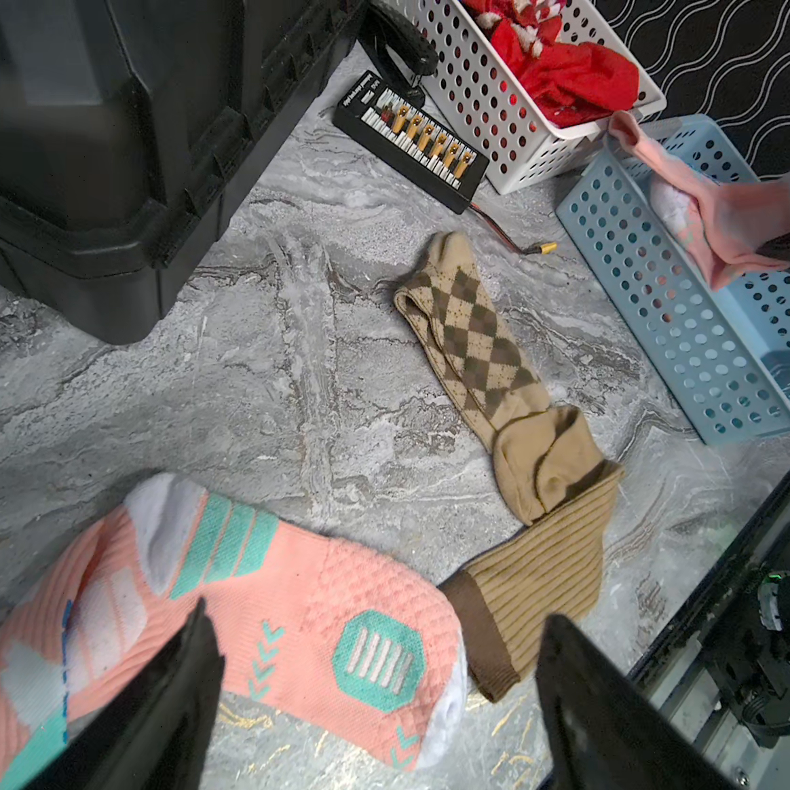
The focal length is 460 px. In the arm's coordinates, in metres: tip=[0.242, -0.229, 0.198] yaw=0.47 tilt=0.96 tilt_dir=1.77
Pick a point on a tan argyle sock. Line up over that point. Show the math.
Tan argyle sock: pixel (480, 354)
Where the gripper would land: (269, 628)
Gap right in the image ≈ 0.147 m
Gap up in the image ≈ 0.182 m
Image right, in the arm's axes = (cos(yaw), sin(yaw)) = (cos(0.47), sin(0.47)) = (0.892, 0.453)
Image up, in the arm's axes = (-sin(yaw), cos(yaw)) = (-0.453, 0.892)
Move = gap right × image right + gap up × image up = 0.147 × (0.892, 0.453) + 0.182 × (-0.453, 0.892) = (0.049, 0.229) m
Target = tip + move = (0.242, -0.229) + (0.049, 0.229) = (0.291, 0.000) m
Distance to move = √(0.049² + 0.229²) = 0.234 m
Lined up before moving (within 0.02 m)? 0.234 ≥ 0.02, so no
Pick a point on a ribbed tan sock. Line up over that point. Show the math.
Ribbed tan sock: pixel (538, 586)
Where the gripper would land: (269, 628)
Gap right in the image ≈ 0.182 m
Gap up in the image ≈ 0.022 m
Image right, in the arm's axes = (cos(yaw), sin(yaw)) = (cos(0.47), sin(0.47)) = (0.892, 0.453)
Image up, in the arm's axes = (-sin(yaw), cos(yaw)) = (-0.453, 0.892)
Move = gap right × image right + gap up × image up = 0.182 × (0.892, 0.453) + 0.022 × (-0.453, 0.892) = (0.152, 0.102) m
Target = tip + move = (0.242, -0.229) + (0.152, 0.102) = (0.394, -0.127) m
Distance to move = √(0.152² + 0.102²) = 0.183 m
Lined up before moving (within 0.02 m)? 0.183 ≥ 0.02, so no
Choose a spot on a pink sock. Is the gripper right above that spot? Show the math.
Pink sock: pixel (303, 633)
Where the gripper would land: (269, 628)
Gap right in the image ≈ 0.018 m
Gap up in the image ≈ -0.002 m
Image right, in the arm's axes = (cos(yaw), sin(yaw)) = (cos(0.47), sin(0.47)) = (0.892, 0.453)
Image up, in the arm's axes = (-sin(yaw), cos(yaw)) = (-0.453, 0.892)
Move = gap right × image right + gap up × image up = 0.018 × (0.892, 0.453) + (-0.002) × (-0.453, 0.892) = (0.017, 0.006) m
Target = tip + move = (0.242, -0.229) + (0.017, 0.006) = (0.259, -0.223) m
Distance to move = √(0.017² + 0.006²) = 0.018 m
Lined up (within 0.02 m)? 0.018 < 0.02, so yes
